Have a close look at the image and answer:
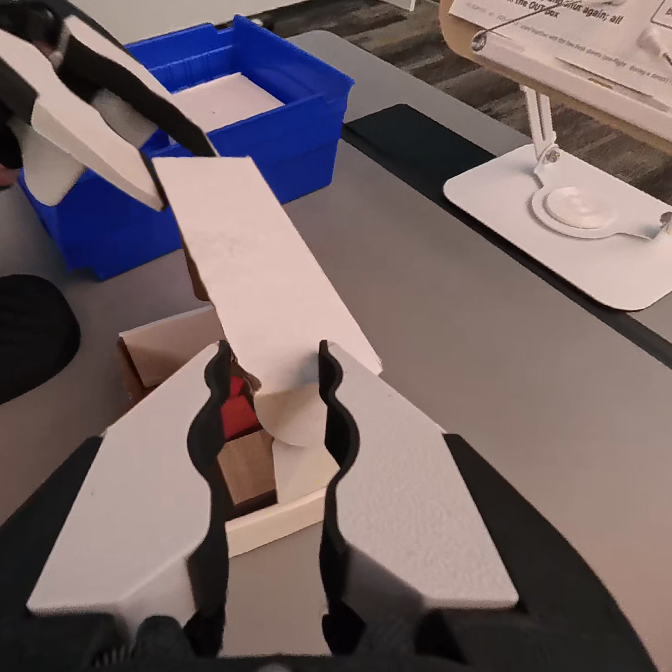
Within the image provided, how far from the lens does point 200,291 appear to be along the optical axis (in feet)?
0.772

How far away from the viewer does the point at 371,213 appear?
0.481 m

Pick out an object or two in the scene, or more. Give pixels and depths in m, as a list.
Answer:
- blue bin (267, 138): 0.407 m
- white mailer (226, 98): 0.507 m
- white stand (584, 224): 0.467 m

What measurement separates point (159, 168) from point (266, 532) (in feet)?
0.657

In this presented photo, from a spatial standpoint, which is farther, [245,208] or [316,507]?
[316,507]

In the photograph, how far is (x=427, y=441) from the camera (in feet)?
0.306

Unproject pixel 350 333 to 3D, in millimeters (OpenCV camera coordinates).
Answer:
(4, 0, 168)

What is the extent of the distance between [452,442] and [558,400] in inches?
11.35

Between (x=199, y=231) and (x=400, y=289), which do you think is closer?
(x=199, y=231)

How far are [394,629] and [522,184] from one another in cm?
53.1

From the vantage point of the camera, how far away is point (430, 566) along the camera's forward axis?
67 millimetres

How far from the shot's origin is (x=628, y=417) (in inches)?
13.44

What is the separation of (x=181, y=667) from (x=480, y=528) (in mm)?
50

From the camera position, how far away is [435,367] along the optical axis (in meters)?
0.359

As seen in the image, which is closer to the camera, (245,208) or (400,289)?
(245,208)

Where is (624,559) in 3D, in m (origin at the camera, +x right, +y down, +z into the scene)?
(0.168, 0.134, 0.275)

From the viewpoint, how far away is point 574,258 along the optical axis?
1.463ft

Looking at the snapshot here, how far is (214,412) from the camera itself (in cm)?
9.9
